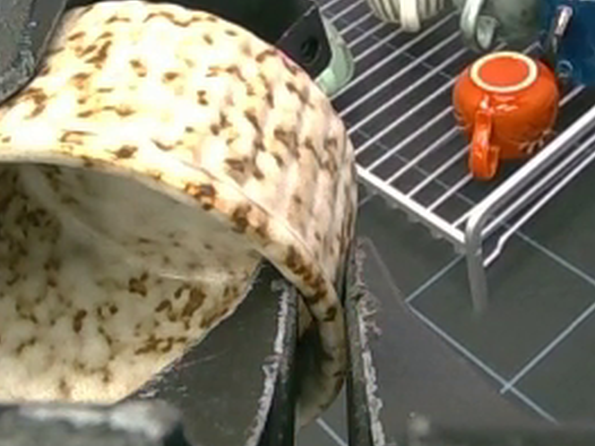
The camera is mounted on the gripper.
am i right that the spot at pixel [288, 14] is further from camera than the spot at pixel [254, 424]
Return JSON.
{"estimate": true}
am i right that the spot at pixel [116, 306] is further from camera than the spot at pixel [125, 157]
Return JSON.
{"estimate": true}
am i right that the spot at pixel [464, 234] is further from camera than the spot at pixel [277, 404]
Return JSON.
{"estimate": true}
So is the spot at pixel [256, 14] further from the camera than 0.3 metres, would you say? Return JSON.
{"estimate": false}
